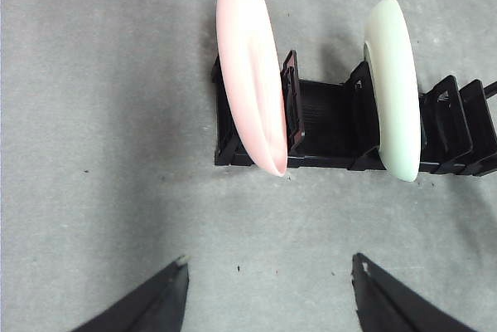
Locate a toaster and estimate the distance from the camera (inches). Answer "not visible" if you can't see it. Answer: not visible
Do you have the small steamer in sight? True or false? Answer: False
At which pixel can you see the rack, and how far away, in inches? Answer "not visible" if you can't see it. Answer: <330, 129>, 19 inches
